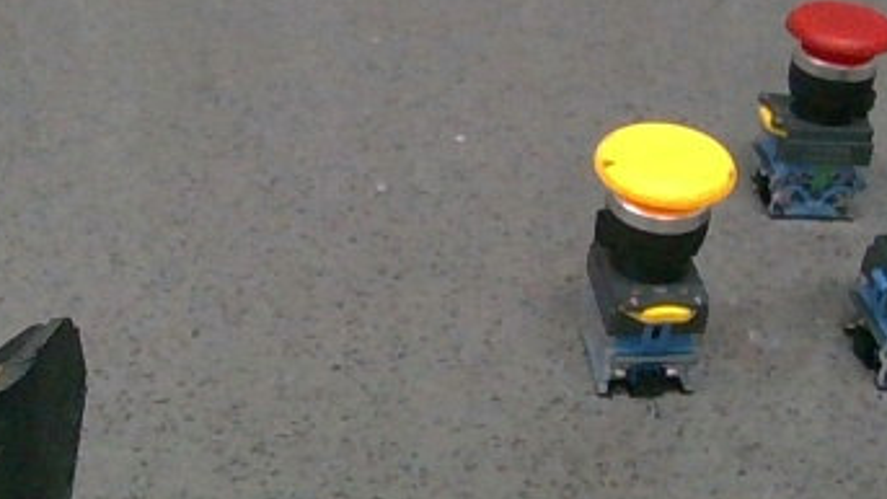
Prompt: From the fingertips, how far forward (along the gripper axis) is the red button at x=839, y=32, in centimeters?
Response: approximately 24.4 centimeters

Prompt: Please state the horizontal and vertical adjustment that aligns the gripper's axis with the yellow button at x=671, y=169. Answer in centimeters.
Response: 6.5 centimeters to the right, then 7.9 centimeters down

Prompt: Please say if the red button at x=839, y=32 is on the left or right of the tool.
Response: right

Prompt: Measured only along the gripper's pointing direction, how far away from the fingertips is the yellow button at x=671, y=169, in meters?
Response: approximately 0.156 meters

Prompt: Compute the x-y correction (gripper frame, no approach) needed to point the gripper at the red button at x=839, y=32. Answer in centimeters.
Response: 14.3 centimeters to the right, then 7.9 centimeters down

